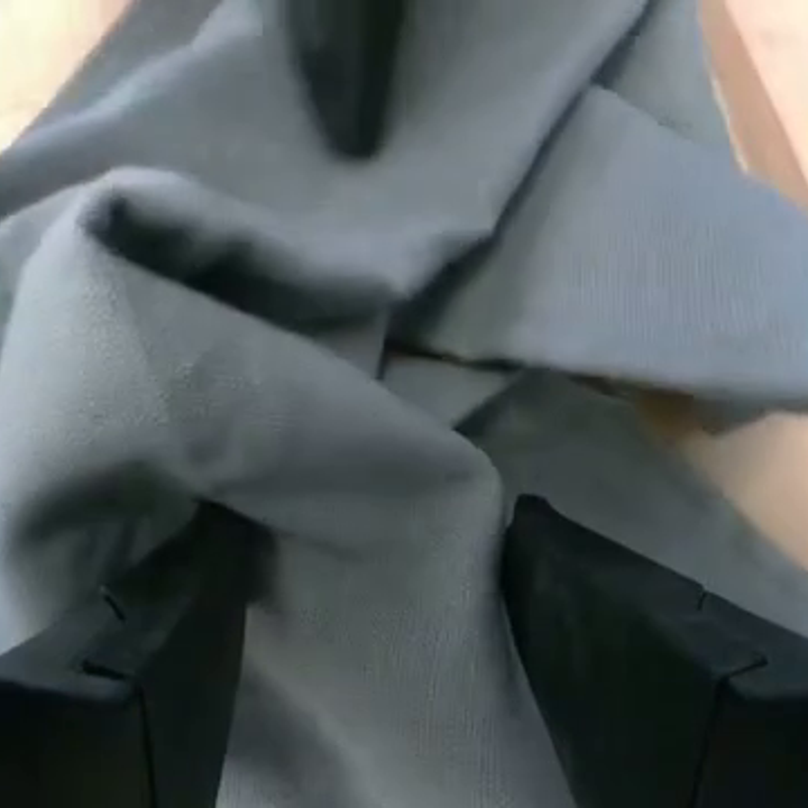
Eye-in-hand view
Which way must you shift to be aligned with the grey towel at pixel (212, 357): left or right?

Left, judging by the image.

quick one: wrist camera frame, up or down for the fingers to point at the grey towel

Up.

Tell me how far into the scene the grey towel sits, measured from the camera. In m, please.

Close to 0.096 metres.

